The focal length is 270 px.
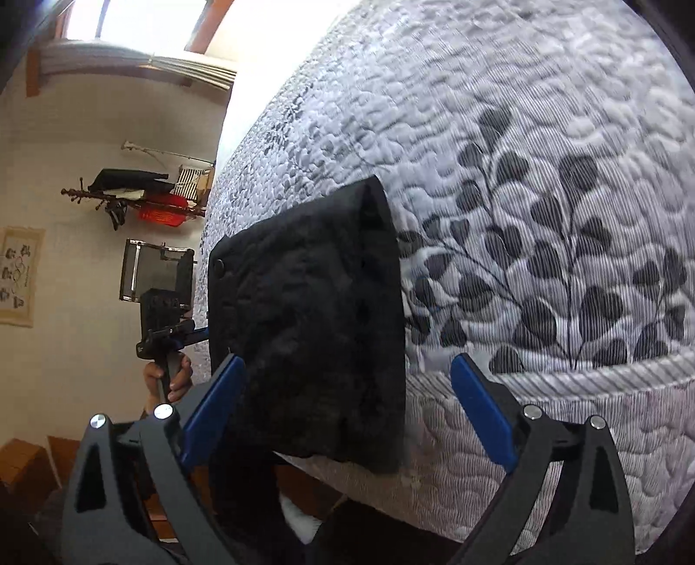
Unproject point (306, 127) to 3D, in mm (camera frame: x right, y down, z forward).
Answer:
(-61, -224, 332)

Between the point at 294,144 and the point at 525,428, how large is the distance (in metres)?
0.414

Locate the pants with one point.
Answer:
(309,317)

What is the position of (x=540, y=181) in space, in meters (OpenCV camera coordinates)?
(0.102, -0.055, 0.108)

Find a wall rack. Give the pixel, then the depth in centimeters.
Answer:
[143,196], 163.9 centimeters

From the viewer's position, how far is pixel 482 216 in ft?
0.452

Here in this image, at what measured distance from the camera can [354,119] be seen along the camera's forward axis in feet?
0.799

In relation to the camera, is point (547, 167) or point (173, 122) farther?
point (173, 122)

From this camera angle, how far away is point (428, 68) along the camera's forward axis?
0.551 feet

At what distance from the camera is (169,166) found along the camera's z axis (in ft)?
6.822

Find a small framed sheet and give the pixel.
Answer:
(18, 274)

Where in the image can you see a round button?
(218,264)

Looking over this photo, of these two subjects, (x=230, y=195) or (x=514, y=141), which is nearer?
(x=514, y=141)

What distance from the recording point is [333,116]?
0.279 metres

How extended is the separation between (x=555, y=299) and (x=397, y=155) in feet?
0.506

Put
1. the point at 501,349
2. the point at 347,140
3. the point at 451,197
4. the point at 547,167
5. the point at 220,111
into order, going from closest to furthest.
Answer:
1. the point at 547,167
2. the point at 501,349
3. the point at 451,197
4. the point at 347,140
5. the point at 220,111

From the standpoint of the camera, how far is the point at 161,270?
5.664 feet

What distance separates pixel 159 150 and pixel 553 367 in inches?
124.50

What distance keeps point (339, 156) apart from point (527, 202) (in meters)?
0.199

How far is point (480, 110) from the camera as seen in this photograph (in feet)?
0.437

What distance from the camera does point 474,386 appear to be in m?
0.090
